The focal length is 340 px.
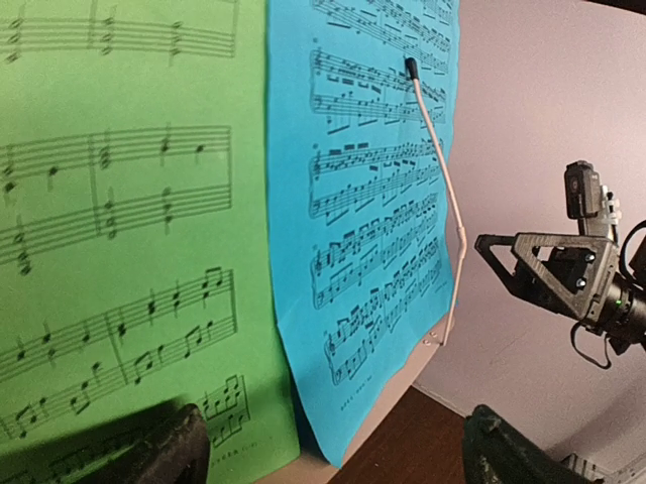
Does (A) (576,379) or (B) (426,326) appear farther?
(A) (576,379)

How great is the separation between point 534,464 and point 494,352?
74.2 centimetres

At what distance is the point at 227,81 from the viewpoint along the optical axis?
0.08 m

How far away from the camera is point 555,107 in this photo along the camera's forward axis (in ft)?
1.64

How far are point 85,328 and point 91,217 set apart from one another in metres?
0.03

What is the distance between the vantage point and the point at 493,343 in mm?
697

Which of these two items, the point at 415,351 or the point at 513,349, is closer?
the point at 415,351

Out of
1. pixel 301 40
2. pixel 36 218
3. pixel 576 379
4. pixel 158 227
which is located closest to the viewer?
pixel 36 218

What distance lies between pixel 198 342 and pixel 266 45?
89 mm

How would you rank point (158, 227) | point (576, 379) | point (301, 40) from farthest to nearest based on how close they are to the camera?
point (576, 379) → point (301, 40) → point (158, 227)

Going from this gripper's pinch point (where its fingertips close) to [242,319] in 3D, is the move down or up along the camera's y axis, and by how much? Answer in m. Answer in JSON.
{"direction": "up", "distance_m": 0.032}

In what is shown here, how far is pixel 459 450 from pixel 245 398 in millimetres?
702

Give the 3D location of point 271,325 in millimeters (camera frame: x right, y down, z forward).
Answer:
(-21, 25, 113)

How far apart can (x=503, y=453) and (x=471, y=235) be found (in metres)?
0.67

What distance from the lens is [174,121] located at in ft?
0.24

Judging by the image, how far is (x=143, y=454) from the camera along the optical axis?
0.201 ft

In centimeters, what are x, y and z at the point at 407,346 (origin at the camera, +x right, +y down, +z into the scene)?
(4.9, 6.1, 21.2)

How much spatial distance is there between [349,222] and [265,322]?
0.189 ft

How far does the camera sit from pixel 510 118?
0.57 meters

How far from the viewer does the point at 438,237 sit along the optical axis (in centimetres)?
24.5

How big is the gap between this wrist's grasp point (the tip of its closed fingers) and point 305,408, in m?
0.04

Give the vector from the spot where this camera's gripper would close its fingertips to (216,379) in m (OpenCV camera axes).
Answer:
(-0.037, -0.013, 0.005)

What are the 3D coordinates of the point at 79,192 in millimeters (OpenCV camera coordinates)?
(-55, -13, 59)

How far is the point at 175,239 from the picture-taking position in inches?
3.16

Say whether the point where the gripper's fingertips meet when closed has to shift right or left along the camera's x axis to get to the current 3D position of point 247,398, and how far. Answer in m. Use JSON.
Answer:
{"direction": "left", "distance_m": 0.031}

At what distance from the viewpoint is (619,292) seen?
9.02 inches

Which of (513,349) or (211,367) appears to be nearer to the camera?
(211,367)
